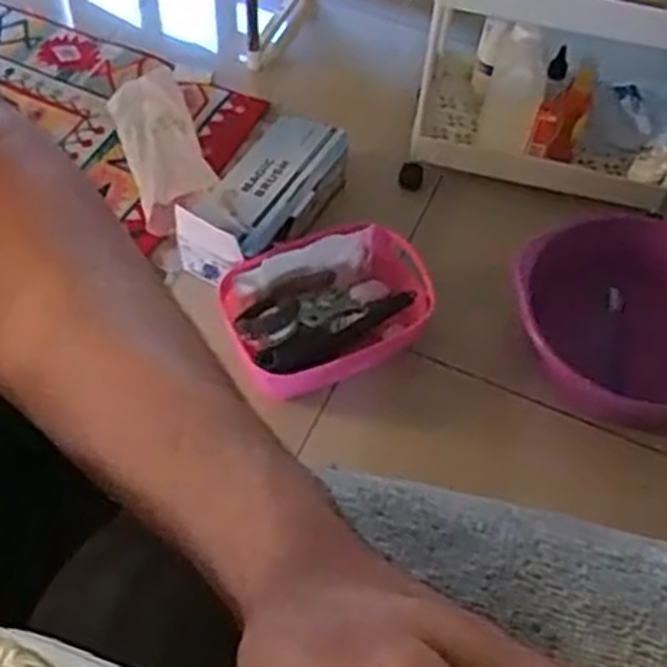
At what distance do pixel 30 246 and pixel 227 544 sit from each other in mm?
136

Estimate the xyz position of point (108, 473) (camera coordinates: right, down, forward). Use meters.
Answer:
(-0.076, 0.046, 0.299)

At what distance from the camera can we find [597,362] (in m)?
1.175

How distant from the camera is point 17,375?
1.042ft

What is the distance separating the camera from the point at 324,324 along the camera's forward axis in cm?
106.7

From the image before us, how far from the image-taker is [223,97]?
4.516 feet

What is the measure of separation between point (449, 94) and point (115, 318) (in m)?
1.132

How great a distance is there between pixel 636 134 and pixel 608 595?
3.382ft

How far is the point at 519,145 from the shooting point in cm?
120.1

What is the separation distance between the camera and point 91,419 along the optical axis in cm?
30.1

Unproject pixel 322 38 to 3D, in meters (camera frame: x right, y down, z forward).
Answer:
(-0.020, -0.553, 1.582)

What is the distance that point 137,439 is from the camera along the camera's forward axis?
290mm

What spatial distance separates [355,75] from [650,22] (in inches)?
25.38

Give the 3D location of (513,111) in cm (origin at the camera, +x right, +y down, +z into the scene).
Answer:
(25.3, -31.4, 121.1)

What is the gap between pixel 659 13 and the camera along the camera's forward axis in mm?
955

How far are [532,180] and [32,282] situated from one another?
1.017 m

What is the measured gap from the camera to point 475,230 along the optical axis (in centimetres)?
123.0
